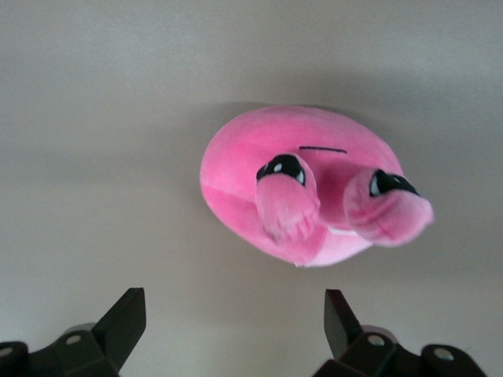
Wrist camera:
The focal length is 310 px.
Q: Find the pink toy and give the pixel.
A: x=306, y=185
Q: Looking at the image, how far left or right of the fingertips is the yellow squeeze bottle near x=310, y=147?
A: can't see any yellow squeeze bottle
